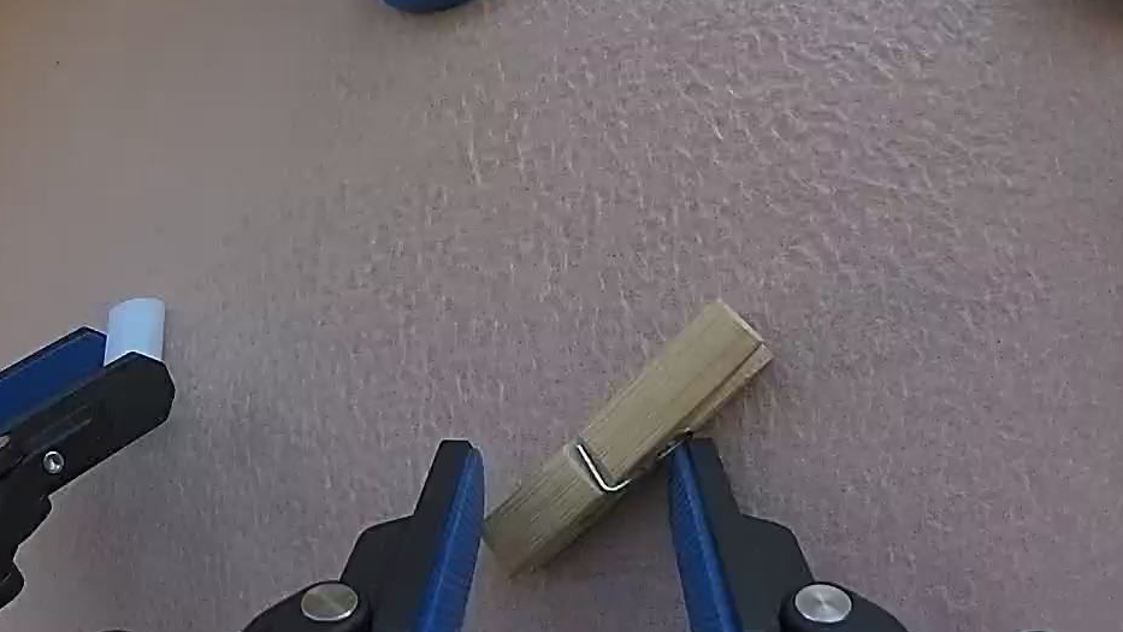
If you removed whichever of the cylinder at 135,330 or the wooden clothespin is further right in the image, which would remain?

The cylinder

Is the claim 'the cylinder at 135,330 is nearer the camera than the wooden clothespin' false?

Yes

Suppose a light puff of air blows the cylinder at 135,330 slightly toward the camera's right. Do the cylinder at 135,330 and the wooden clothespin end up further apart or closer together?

Closer together

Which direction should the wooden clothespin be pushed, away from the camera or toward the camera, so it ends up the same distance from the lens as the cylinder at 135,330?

Away from the camera

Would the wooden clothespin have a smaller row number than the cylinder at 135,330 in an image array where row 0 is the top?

No

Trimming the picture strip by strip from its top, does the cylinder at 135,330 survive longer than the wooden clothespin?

No

